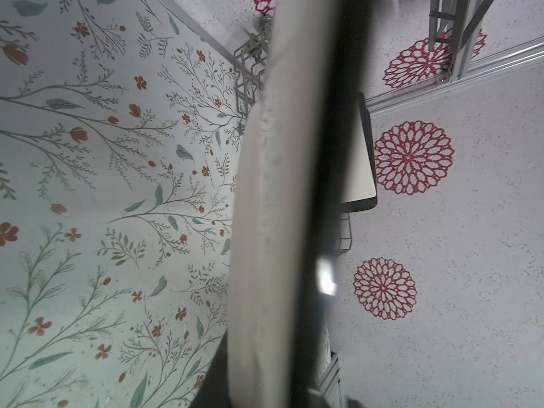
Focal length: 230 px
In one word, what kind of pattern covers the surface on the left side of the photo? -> Floral
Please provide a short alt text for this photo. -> A blurred, pale object with a dark edge stands close to the camera between two decorated surfaces.
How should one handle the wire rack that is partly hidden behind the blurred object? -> Grip its frame gently and steadily.
How far off is the point at (359, 173) from whoever took this picture, in centimetres? -> 37.4 cm.
